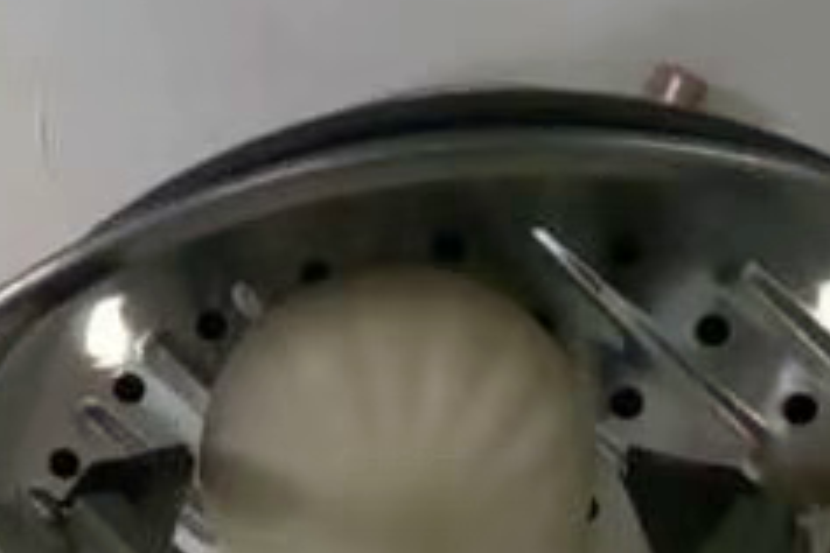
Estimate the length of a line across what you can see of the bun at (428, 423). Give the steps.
Physical size ~ 7.9 cm
Opposite edges: (208, 423), (593, 423)
Size in pixels = 593 - 208 = 385 px
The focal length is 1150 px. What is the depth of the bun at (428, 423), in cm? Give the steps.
Depth = focal length * physical size / size in pixels = 1150 * 7.9 / 385 = 23.6 cm
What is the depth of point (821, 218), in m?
0.218
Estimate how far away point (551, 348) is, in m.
0.242
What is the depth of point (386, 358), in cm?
23.1
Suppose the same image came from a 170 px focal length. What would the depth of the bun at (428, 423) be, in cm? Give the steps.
Depth = focal length * physical size / size in pixels = 170 * 7.9 / 385 = 3.5 cm
